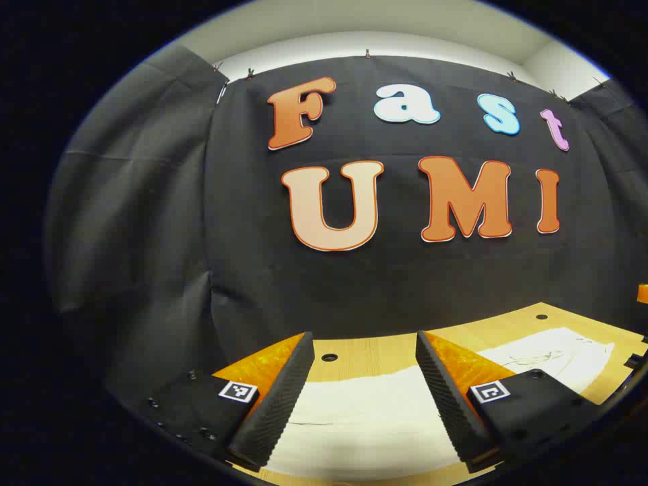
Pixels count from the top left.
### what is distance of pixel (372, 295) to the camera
around 71.3 cm

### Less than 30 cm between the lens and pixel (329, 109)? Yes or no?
no

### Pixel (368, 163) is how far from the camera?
around 63.7 cm

